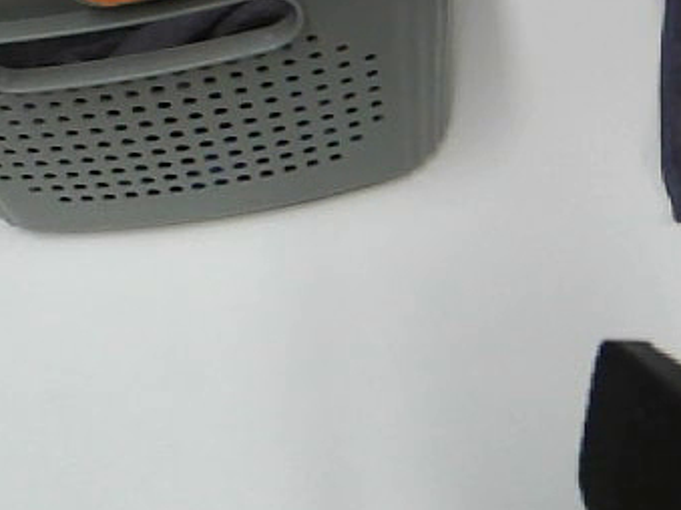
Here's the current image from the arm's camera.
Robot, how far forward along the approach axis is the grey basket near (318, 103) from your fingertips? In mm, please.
280 mm.
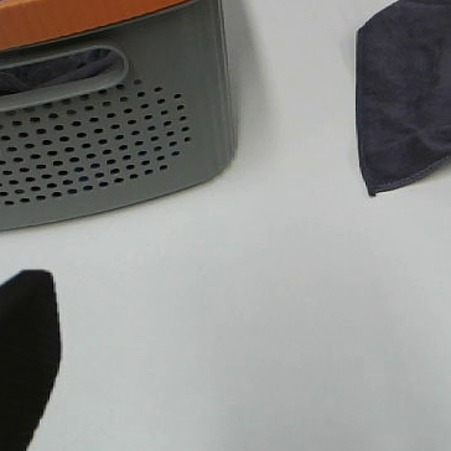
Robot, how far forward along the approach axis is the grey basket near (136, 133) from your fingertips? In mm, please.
267 mm.
